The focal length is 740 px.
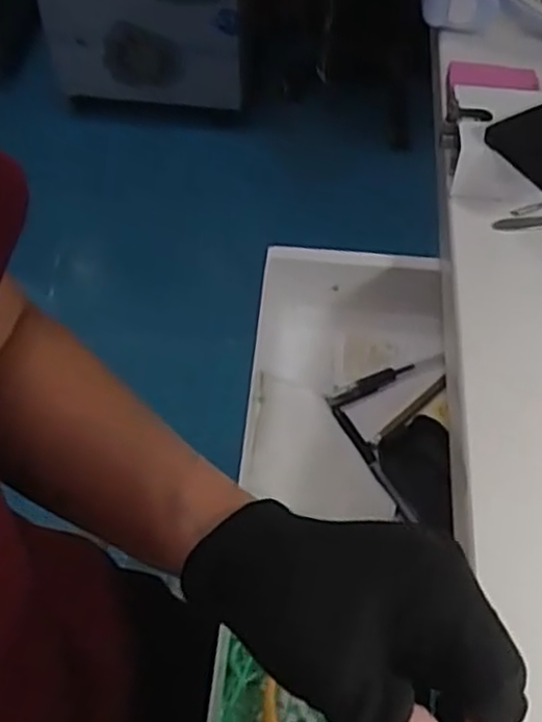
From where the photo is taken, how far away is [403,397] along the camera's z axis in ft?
1.787

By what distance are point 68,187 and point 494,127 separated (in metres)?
1.547

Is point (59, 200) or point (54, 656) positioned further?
point (59, 200)

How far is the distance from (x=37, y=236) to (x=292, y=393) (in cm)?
151.3

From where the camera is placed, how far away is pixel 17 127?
5.885ft

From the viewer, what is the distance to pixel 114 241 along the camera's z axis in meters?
1.912

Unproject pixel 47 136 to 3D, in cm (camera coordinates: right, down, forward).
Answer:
(-53.0, -53.9, 180.5)

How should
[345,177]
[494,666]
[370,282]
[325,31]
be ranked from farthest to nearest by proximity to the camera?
[345,177], [325,31], [370,282], [494,666]

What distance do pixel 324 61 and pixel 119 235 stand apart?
0.673 meters

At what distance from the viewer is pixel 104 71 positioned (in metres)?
1.638

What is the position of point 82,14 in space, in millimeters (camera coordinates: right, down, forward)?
(-377, -702, 1505)

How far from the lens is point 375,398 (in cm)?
54.6

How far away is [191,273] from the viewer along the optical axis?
1.928m

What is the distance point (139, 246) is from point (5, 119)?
42.1cm

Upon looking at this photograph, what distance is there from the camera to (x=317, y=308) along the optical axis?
576mm

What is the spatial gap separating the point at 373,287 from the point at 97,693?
1.067 ft

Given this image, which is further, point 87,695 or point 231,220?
point 231,220

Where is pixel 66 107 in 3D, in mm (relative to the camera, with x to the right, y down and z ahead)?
(-479, -599, 1771)

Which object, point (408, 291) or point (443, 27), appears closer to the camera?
point (408, 291)

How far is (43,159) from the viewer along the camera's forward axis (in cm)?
184.3

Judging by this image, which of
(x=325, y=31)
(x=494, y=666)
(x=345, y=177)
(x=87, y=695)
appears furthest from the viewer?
(x=345, y=177)

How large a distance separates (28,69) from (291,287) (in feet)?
4.461

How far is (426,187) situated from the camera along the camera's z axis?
5.621 feet
